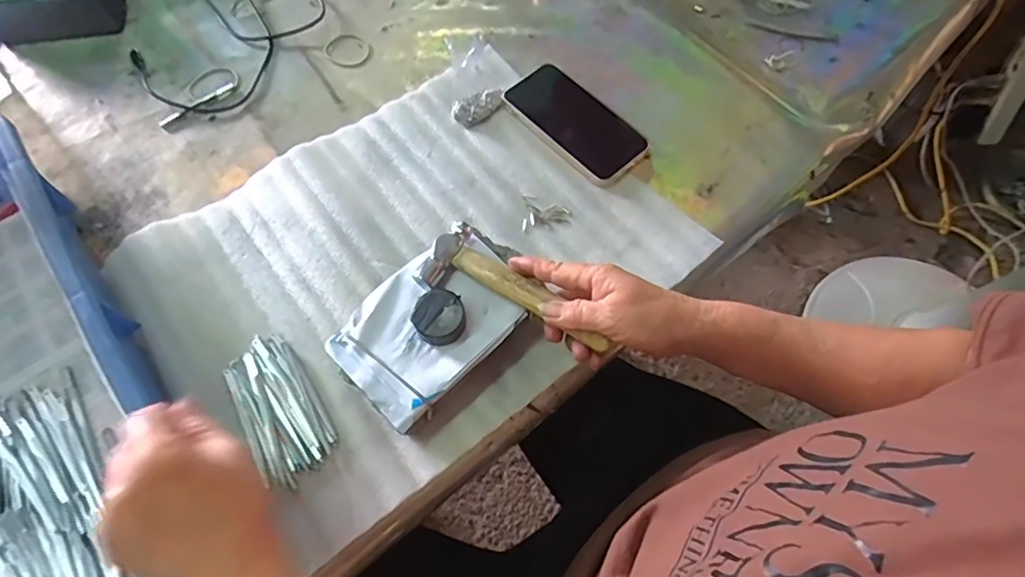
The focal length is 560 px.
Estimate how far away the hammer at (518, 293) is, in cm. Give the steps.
Edges: (419, 270), (614, 346)
True size across the line of sight ≈ 16.2 cm
Size in pixels = sqrt((614 - 419)^2 + (346 - 270)^2) = 209 px
Depth = focal length * true size / size in pixels = 560 * 16.2 / 209 = 43.4 cm
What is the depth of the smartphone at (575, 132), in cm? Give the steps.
Edges: (522, 78), (629, 169)
True size across the line of sight ≈ 14.1 cm
Size in pixels = sqrt((629 - 522)^2 + (169 - 78)^2) = 140 px
Depth = focal length * true size / size in pixels = 560 * 14.1 / 140 = 56.4 cm
